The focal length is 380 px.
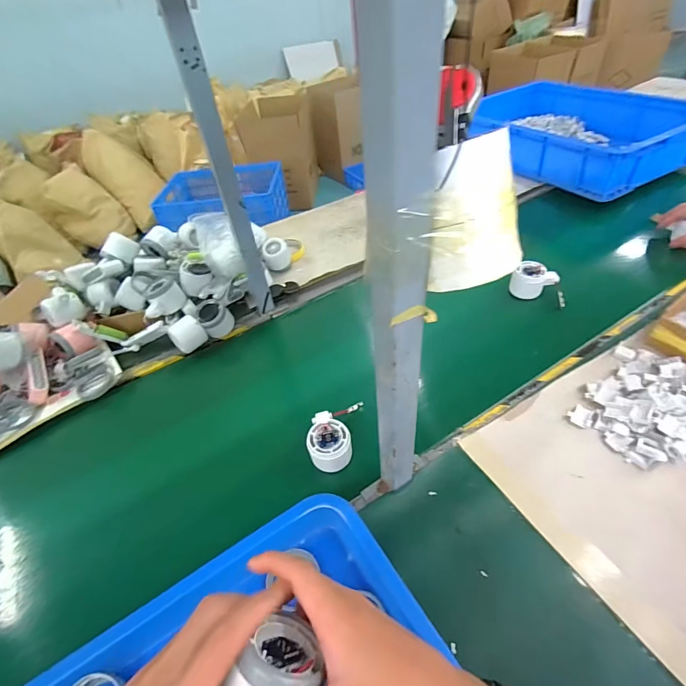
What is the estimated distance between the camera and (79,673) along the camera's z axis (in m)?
0.36

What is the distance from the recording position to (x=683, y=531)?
0.43m

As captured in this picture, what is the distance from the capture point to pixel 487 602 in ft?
1.33

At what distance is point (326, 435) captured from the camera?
51.8cm

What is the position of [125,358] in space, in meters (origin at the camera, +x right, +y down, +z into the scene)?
(-0.400, 0.028, 0.703)

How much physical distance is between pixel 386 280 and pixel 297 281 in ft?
1.86

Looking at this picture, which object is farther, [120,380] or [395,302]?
[120,380]

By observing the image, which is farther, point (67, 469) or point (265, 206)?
point (265, 206)

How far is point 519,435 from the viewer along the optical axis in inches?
20.81

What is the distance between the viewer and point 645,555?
424 mm

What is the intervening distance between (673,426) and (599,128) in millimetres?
1206

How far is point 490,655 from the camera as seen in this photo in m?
0.38

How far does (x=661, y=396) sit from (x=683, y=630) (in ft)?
0.91

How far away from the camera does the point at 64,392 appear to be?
667mm

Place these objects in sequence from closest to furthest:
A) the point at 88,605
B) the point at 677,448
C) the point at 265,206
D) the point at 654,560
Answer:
the point at 654,560
the point at 677,448
the point at 88,605
the point at 265,206

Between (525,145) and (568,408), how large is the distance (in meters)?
0.80

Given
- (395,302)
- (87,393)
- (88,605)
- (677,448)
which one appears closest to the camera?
(395,302)

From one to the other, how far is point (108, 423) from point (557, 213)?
1154 millimetres

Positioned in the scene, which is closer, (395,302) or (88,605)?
(395,302)

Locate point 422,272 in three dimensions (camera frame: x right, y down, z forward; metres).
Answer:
(0.054, -0.049, 0.262)

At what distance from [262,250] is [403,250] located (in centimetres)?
64.0

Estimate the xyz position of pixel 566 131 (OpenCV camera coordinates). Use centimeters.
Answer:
(73.1, -69.2, 124.8)

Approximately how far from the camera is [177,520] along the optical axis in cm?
80.3
